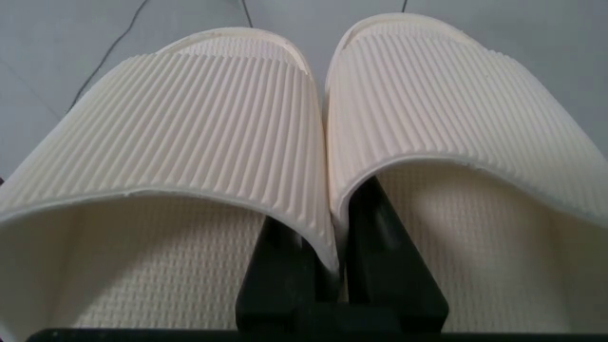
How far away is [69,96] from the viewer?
1073mm
